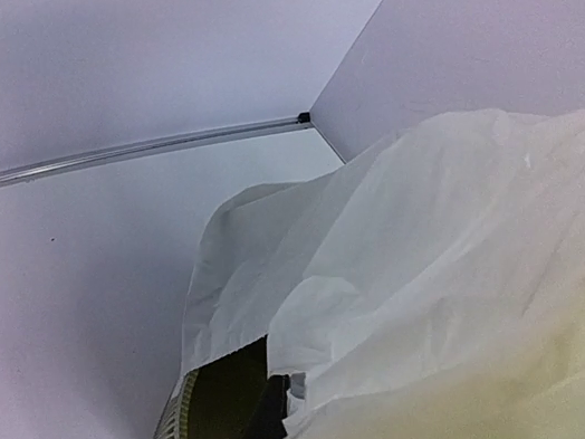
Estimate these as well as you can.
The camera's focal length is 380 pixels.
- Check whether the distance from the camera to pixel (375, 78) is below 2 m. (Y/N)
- Y
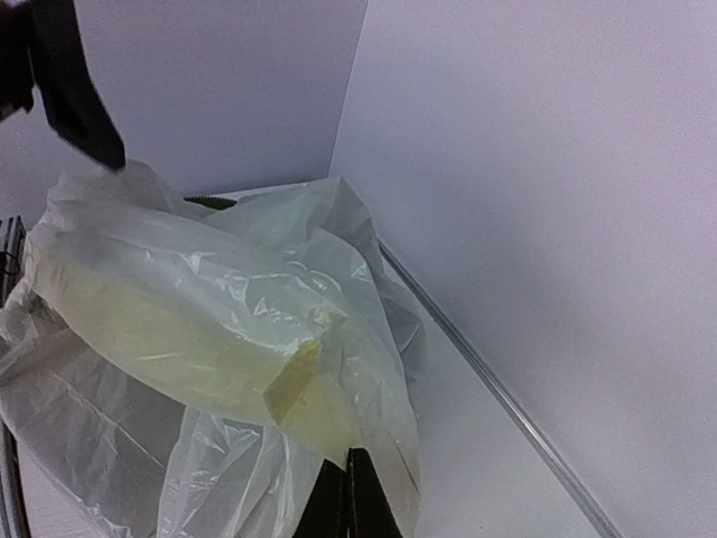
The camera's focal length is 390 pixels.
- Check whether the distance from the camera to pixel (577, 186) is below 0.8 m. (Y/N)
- Y
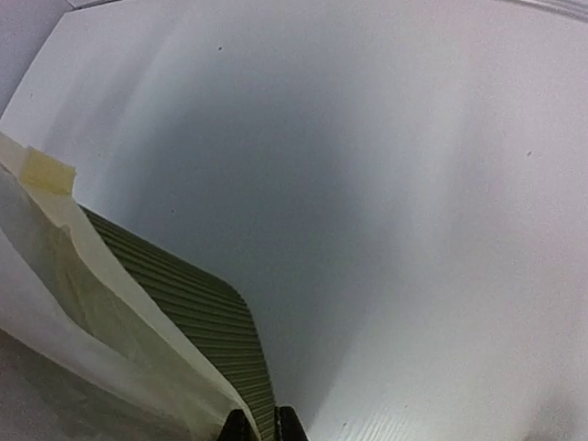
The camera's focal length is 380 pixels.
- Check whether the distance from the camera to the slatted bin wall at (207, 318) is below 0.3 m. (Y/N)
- Y
